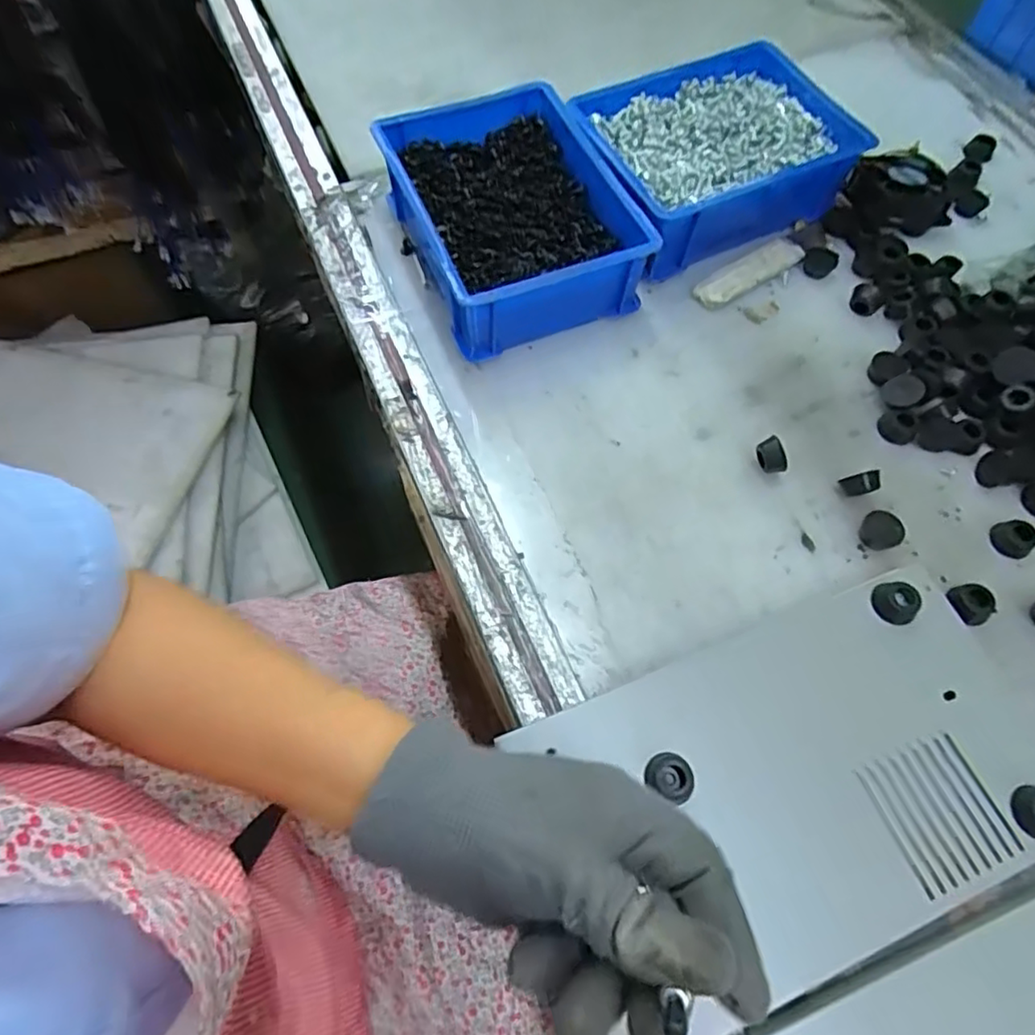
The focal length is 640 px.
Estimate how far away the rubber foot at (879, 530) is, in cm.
40.0
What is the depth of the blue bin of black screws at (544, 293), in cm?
47.6
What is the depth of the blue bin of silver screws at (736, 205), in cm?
51.2
